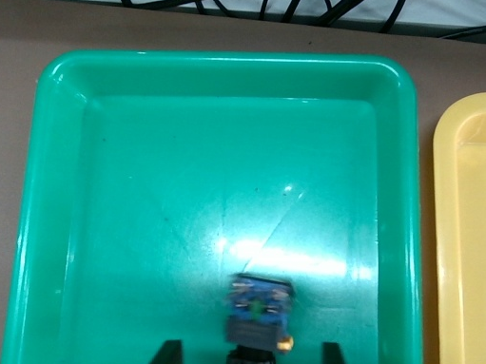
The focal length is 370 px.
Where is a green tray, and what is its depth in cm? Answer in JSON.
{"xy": [184, 170], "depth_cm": 26.0}
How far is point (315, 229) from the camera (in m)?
0.25
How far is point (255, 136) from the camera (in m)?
0.26
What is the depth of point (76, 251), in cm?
25.3
